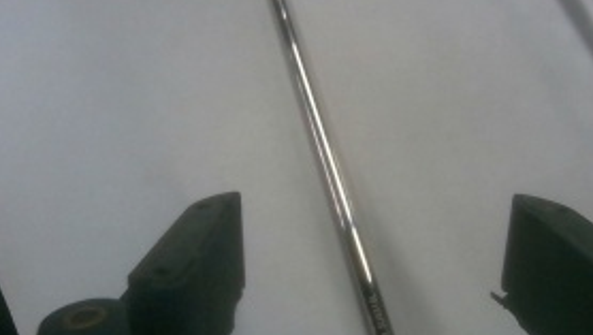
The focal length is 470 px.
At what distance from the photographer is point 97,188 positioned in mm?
162

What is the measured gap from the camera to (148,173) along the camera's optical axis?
0.534 ft

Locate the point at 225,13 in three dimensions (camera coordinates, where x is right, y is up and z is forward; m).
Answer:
(-0.025, 0.056, 0.174)

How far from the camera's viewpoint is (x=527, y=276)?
0.09 meters

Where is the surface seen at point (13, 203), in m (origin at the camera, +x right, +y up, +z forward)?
(-0.095, -0.012, 0.163)

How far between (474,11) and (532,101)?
0.04 meters

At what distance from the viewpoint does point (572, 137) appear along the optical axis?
6.24 inches

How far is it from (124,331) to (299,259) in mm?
96

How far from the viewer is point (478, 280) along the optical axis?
0.15 m

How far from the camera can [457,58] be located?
0.17 metres

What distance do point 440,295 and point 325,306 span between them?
0.127ft

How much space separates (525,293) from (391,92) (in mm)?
94

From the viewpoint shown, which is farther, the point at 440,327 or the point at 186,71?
the point at 186,71

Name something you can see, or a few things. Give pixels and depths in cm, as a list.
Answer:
- thin polished steel rod [333, 176]: 16.0 cm

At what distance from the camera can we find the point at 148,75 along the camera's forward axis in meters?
0.17

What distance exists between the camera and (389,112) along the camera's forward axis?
0.16 meters
